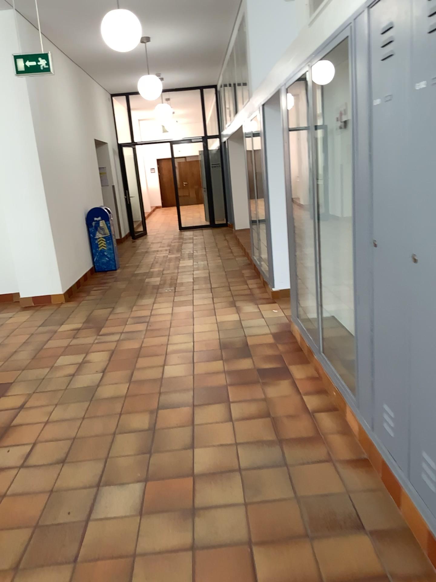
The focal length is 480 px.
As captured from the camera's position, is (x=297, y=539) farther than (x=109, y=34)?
No

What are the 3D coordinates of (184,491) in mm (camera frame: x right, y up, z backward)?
(-166, -1038, -2434)

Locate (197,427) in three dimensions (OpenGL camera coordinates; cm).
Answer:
(-12, -89, -302)

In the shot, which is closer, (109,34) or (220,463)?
(220,463)

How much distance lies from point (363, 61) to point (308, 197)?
1991 millimetres

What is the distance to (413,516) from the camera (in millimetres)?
2004

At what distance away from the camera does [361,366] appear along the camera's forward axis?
8.53 ft

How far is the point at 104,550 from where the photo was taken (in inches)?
82.4

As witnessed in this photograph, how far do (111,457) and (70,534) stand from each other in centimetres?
60

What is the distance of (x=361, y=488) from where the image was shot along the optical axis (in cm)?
234

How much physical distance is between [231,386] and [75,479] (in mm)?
1322

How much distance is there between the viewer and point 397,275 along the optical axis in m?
2.00

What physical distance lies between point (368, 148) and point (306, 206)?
193 centimetres

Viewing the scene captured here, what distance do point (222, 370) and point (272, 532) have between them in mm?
1776

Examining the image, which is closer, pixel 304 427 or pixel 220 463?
pixel 220 463

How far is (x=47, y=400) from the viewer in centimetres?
358

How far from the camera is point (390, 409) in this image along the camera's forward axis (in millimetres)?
2219

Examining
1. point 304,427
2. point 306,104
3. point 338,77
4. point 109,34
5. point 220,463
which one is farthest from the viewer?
point 109,34

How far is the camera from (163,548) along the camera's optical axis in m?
2.08

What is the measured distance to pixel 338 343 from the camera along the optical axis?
146 inches

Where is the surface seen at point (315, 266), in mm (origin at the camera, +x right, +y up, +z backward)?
(900, 170, -4414)

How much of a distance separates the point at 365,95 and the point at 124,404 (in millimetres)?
2475

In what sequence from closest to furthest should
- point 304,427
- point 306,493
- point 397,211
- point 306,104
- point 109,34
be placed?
point 397,211 → point 306,493 → point 304,427 → point 306,104 → point 109,34
